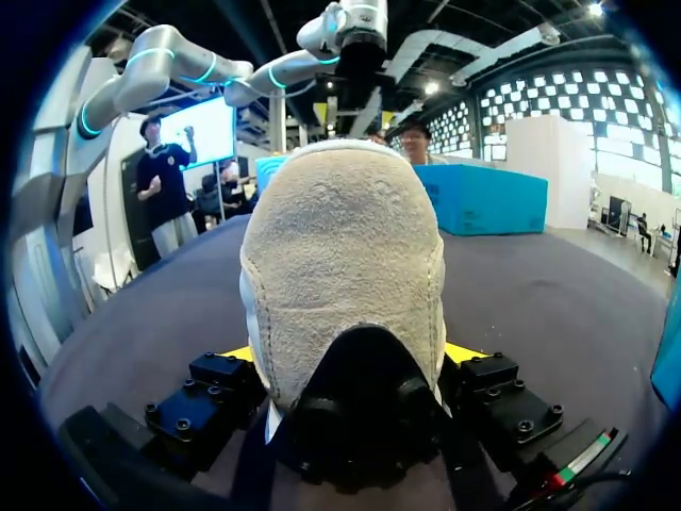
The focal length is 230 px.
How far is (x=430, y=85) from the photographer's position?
4.509m

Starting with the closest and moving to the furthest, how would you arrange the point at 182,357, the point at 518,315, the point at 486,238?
the point at 182,357 → the point at 518,315 → the point at 486,238

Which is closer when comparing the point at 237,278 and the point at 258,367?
the point at 258,367

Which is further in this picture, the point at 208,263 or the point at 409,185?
the point at 208,263

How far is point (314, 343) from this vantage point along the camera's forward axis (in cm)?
7.0

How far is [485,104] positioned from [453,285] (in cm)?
684.8

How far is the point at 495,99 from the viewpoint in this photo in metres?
3.891

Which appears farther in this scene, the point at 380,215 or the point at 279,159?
the point at 279,159

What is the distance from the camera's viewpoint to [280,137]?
472.4cm

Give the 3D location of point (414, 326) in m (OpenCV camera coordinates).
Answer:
(0.021, 0.023, 0.074)

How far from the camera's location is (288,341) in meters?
0.071

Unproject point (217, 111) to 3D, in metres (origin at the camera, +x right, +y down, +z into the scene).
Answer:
(-1.253, -1.366, 1.405)

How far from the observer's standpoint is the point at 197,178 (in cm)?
334.1

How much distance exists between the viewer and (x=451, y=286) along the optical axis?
225mm

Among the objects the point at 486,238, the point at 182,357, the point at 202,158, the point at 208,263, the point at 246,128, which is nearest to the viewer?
the point at 182,357

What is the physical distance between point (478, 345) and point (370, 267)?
12.4 cm

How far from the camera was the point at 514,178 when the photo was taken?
0.362 meters

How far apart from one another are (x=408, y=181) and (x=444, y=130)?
7.669 m

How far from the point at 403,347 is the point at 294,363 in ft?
0.123

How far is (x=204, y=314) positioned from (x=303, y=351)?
0.183 m

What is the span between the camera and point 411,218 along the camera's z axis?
0.077 metres

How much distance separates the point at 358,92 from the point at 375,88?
486 millimetres

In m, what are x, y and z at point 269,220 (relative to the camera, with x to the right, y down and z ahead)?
(-0.031, -0.015, 0.075)
